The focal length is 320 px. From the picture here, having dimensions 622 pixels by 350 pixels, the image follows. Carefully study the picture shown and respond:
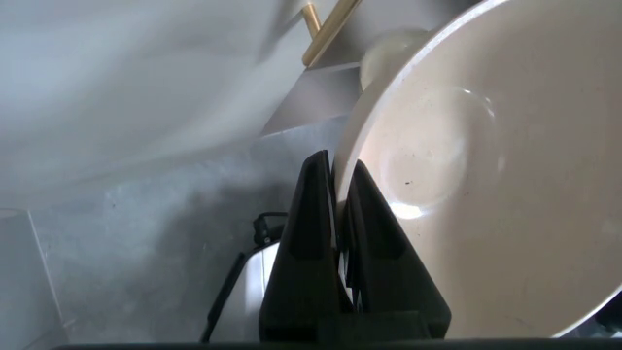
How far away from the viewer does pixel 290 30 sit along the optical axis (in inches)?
8.87

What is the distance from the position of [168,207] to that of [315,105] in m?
0.390

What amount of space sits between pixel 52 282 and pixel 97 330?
12.5cm

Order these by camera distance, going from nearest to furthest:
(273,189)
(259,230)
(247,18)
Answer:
(247,18) < (259,230) < (273,189)

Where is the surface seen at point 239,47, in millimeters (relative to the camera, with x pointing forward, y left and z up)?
(228, 51, 97)

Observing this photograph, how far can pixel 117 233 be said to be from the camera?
64.5 centimetres

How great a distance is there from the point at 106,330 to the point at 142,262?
0.457 feet

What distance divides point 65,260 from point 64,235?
47 mm

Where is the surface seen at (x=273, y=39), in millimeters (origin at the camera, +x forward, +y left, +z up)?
(231, 27, 104)

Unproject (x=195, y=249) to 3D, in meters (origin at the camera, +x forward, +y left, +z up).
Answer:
(0.699, 0.253, -0.154)

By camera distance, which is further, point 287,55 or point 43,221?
point 43,221

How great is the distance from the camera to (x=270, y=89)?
1.116 feet

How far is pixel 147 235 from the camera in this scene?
26.22 inches

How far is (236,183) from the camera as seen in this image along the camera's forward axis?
75.8cm

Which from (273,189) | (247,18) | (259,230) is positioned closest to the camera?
(247,18)

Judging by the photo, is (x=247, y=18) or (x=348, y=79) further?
(x=348, y=79)

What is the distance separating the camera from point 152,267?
66.1 cm

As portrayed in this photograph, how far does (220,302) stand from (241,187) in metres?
0.302

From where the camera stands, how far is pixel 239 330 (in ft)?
1.649

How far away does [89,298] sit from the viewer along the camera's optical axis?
0.612 metres

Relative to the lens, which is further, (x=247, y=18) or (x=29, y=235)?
(x=29, y=235)

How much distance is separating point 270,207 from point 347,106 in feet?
0.998

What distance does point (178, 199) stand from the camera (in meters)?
0.700
